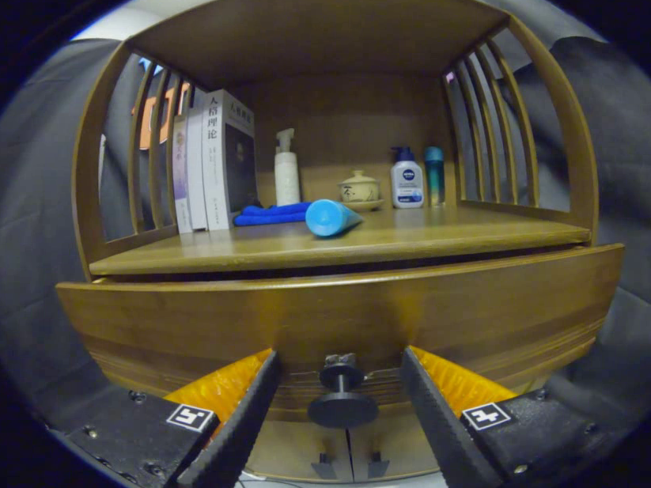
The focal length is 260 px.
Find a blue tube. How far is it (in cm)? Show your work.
Location: (331, 218)
Edge pixels: (307, 226), (347, 207)
Span in pixels = sqrt((347 - 307)**2 + (226 - 207)**2) = 44 px
Actual span ~ 3.5 cm
Distance = focal length * actual span / span in pixels = 260 * 3.5 / 44 = 20.7 cm
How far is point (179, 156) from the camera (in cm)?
31.3
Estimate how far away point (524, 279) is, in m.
0.135
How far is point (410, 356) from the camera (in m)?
0.128
